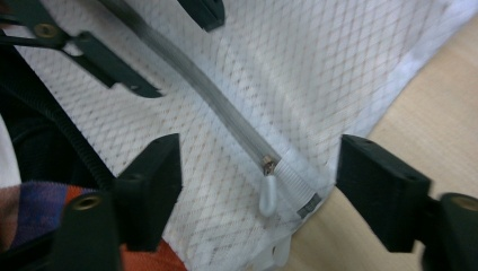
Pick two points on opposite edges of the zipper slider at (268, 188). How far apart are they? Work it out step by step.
Actual size: about 3.3 cm
Opposite edges: (268, 156), (268, 216)
Size in the image = 216 - 156 = 60 px
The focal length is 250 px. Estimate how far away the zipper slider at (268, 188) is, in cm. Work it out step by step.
Distance = focal length * actual size / size in the image = 250 * 3.3 / 60 = 13.8 cm
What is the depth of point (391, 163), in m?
0.074
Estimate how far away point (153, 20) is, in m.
0.163
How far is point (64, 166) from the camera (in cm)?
20.6
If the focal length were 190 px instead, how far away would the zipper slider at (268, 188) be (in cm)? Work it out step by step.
Distance = focal length * actual size / size in the image = 190 * 3.3 / 60 = 10.4 cm
